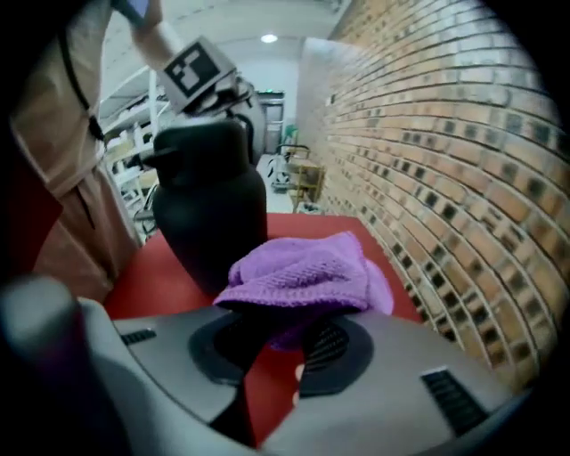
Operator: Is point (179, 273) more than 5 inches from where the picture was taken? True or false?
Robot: true
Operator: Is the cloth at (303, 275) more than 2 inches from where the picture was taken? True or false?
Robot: true
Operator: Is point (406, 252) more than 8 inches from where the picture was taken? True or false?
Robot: true
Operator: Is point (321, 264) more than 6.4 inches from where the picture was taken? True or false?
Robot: false
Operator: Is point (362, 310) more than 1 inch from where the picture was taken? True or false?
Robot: true
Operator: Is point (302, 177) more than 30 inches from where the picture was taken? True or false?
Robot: true
